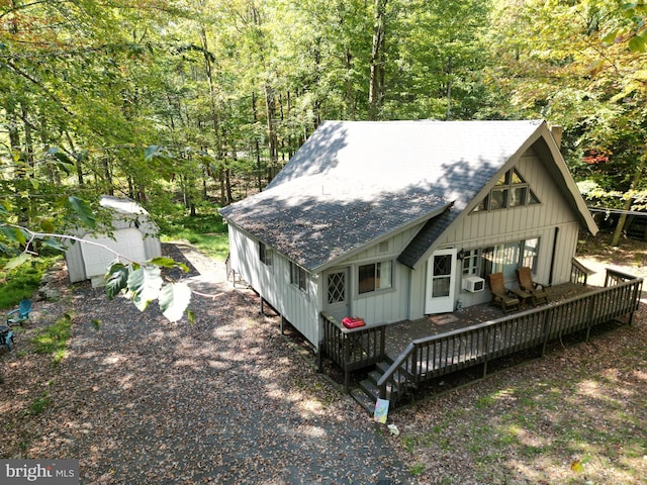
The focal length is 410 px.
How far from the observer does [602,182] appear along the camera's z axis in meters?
16.7

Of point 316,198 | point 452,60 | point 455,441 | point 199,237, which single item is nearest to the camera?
point 455,441

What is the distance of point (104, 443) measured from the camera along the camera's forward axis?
711cm

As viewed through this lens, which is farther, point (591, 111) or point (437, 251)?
point (591, 111)

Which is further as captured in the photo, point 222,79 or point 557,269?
point 222,79

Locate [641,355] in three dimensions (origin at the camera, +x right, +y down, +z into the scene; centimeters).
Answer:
(734, 260, 940)

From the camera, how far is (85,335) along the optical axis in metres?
11.0

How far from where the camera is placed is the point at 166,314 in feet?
6.03

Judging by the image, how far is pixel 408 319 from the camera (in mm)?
9984

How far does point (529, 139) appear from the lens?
31.2ft

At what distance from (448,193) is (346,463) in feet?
21.1

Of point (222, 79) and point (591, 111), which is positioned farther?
point (222, 79)

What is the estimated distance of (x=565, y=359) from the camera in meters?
9.34

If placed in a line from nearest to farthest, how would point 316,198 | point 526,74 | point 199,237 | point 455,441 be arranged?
1. point 455,441
2. point 316,198
3. point 526,74
4. point 199,237

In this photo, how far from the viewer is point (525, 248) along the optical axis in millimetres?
11469

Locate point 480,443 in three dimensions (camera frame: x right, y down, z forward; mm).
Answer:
(2630, 3357, 6809)

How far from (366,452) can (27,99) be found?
8215mm

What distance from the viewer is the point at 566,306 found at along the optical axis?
9.39 meters

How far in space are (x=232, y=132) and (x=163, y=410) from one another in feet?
65.9

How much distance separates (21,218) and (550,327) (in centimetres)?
1090

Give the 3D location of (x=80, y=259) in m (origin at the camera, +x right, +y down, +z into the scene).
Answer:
(-8.75, 0.60, 14.65)

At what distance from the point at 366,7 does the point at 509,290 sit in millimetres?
15571

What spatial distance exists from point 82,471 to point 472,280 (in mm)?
9069
